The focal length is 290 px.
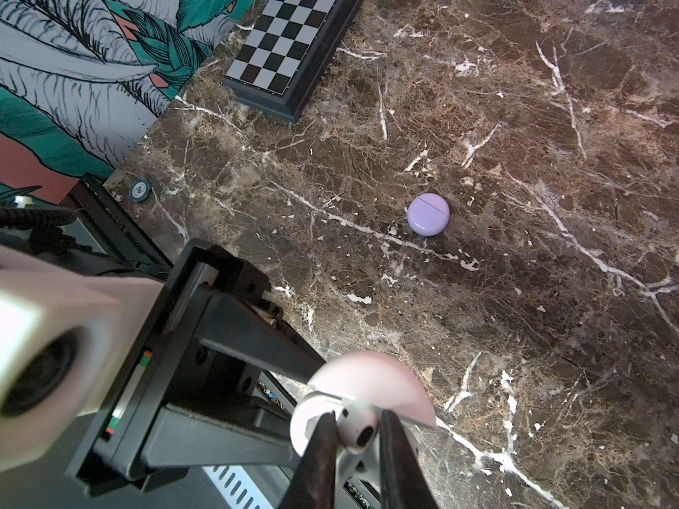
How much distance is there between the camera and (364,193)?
38.6 cm

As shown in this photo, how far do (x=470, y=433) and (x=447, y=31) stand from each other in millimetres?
495

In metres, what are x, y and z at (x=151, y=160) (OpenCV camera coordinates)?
(-0.314, -0.146, 0.501)

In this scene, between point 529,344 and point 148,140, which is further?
point 148,140

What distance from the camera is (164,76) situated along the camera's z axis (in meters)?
0.539

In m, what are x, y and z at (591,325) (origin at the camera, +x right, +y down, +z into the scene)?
(0.265, 0.069, 0.283)

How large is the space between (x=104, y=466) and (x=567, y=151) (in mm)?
469

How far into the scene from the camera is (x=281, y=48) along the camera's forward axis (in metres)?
0.438

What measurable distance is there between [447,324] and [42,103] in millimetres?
636

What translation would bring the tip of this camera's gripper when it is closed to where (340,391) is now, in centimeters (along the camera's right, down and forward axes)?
(-0.5, -0.8, 0.5)

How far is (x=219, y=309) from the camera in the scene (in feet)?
0.412

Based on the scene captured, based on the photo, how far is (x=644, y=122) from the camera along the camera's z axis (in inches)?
12.44

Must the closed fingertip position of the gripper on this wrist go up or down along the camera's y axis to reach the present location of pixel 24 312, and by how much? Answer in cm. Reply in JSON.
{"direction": "up", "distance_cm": 4.3}

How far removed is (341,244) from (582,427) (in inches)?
12.30

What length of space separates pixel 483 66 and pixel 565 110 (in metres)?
0.119

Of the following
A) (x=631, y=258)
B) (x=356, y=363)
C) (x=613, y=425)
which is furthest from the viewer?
(x=631, y=258)

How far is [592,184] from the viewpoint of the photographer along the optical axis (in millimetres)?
315

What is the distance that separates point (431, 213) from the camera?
335mm

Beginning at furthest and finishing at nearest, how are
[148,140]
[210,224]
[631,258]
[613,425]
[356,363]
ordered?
[148,140], [210,224], [631,258], [613,425], [356,363]

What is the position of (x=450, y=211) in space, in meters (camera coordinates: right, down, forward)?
(0.140, -0.050, 0.350)

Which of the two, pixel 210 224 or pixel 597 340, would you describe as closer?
pixel 597 340

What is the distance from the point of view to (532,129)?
34.8 cm

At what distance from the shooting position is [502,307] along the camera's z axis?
1.013ft

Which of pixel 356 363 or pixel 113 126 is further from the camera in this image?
pixel 113 126

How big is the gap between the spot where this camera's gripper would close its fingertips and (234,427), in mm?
51

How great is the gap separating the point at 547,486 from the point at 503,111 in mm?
398

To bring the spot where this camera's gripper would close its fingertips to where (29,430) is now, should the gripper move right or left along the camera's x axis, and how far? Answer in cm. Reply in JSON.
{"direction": "left", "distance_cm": 7.4}
